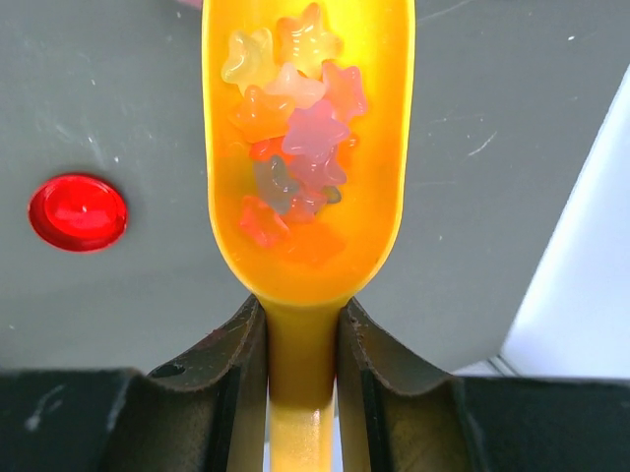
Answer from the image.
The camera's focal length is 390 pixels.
Prompt: Give me the direct distance from the spot at pixel (x=493, y=23) to the spot at pixel (x=126, y=321).
Options: 8.6 inches | 35.8 inches | 17.5 inches
Response: 17.5 inches

Prompt: When you look at this photo, can you tell me which of the two, the spot at pixel (x=506, y=171) or the spot at pixel (x=54, y=195), is positioned farther away from the camera that took it?
Options: the spot at pixel (x=506, y=171) | the spot at pixel (x=54, y=195)
Response: the spot at pixel (x=506, y=171)

Prompt: Between the spot at pixel (x=9, y=118) and the spot at pixel (x=493, y=23), how much farther out is the latter?
Options: 4.1 inches | 1.5 inches | 2.5 inches | 6.9 inches
Response: 4.1 inches

Prompt: Now determine: the spot at pixel (x=37, y=226) or the spot at pixel (x=126, y=321), which is farther from the camera?
Options: the spot at pixel (x=37, y=226) | the spot at pixel (x=126, y=321)
Response: the spot at pixel (x=126, y=321)

Prompt: Measure the straight-line distance from the spot at pixel (x=54, y=195) to the spot at pixel (x=516, y=309).
Options: 26.7 inches | 46.3 inches | 15.4 inches
Response: 26.7 inches

Prompt: Looking at this photo, what's the depth of the spot at pixel (x=516, y=309)?
Options: 26.1 inches | 39.1 inches
Response: 26.1 inches

Prompt: What is the direct line distance between the spot at pixel (x=506, y=171) and the spot at pixel (x=37, y=226)?
Options: 11.1 inches | 32.4 inches | 19.0 inches
Response: 19.0 inches

